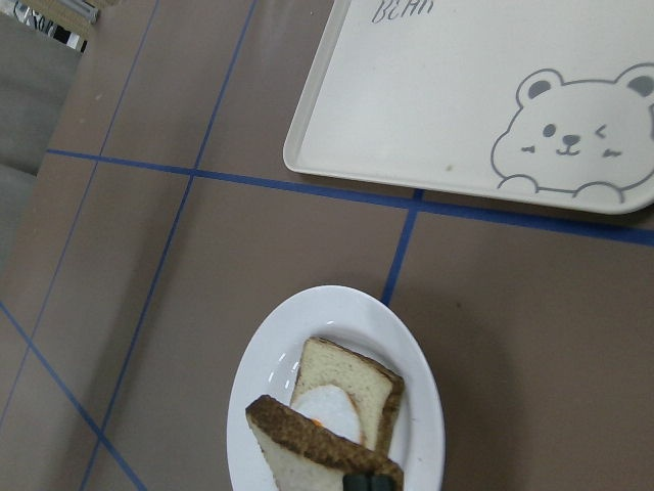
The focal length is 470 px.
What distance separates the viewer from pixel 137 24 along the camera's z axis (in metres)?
1.063

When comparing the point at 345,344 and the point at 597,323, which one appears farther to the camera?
the point at 345,344

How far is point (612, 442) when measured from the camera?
279 mm

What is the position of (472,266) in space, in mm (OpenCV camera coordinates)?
(113, 18, 369)

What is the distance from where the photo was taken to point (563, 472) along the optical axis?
291 millimetres

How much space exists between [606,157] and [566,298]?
0.101m

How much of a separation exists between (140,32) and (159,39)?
131 mm

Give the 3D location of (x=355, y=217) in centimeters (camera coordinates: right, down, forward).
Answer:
(2.6, -2.6, 46.5)

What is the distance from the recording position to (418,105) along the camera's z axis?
0.448m

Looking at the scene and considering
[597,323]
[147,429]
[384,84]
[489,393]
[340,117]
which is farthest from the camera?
[147,429]

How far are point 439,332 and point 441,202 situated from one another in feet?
0.365

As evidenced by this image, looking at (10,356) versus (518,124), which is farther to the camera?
(10,356)

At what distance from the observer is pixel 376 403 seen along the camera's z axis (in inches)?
14.04

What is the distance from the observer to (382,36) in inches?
19.97

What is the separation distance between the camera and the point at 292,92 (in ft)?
1.945

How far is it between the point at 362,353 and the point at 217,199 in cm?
33.8

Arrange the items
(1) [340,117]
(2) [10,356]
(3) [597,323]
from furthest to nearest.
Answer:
(2) [10,356] > (1) [340,117] > (3) [597,323]

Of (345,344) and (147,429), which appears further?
(147,429)

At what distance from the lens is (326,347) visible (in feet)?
1.344

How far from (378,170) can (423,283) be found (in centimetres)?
12.7

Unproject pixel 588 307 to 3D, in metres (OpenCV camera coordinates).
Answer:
(0.170, 0.041, 0.308)

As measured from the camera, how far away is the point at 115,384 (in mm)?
683

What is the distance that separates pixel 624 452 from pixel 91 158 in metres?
1.058
